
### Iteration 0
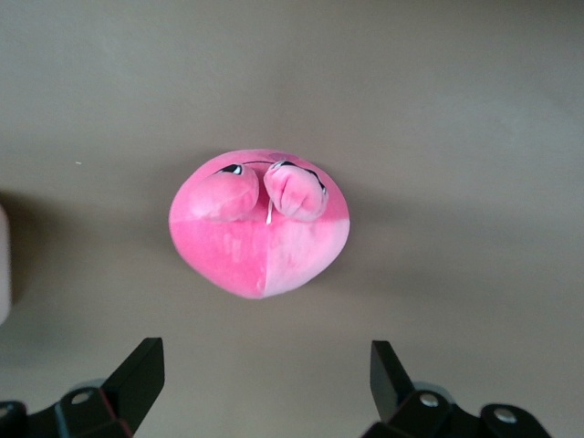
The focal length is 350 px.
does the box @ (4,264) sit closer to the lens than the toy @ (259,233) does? no
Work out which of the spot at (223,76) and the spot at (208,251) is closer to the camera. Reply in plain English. Depth-wise, of the spot at (223,76) and the spot at (208,251), the nearer is the spot at (208,251).
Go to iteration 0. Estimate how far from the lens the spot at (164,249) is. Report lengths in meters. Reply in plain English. The image puts the spot at (164,249) at a depth of 0.455 m.

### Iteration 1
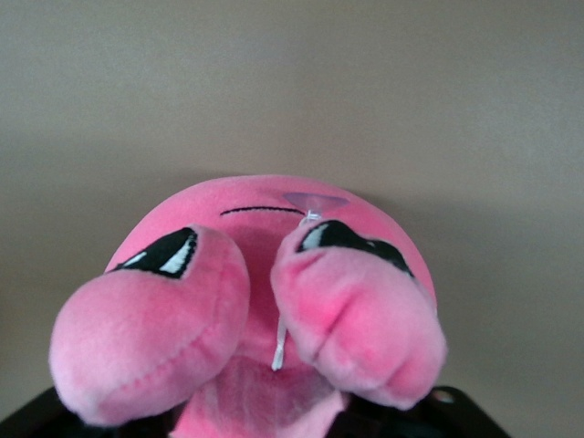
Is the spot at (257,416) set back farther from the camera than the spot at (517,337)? no
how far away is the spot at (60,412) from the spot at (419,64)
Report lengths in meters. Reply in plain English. Straight-line distance, the spot at (419,64) to the spot at (60,412): 0.251 m.
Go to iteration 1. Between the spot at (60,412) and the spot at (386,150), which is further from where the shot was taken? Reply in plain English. Of the spot at (386,150) and the spot at (60,412), the one with the larger depth is the spot at (386,150).
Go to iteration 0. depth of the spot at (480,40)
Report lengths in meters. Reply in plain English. The spot at (480,40) sits 0.401 m from the camera.
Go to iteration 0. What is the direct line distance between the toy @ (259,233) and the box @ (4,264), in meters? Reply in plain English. The toy @ (259,233) and the box @ (4,264) sit about 0.350 m from each other.
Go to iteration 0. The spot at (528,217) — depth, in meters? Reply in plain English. The distance between the lens and the spot at (528,217) is 0.457 m.
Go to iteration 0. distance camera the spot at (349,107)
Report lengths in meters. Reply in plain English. The z-distance from the camera to the spot at (349,107) is 0.416 m.
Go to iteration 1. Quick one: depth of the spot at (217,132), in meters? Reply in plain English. Measured from the camera, the spot at (217,132) is 0.242 m away.
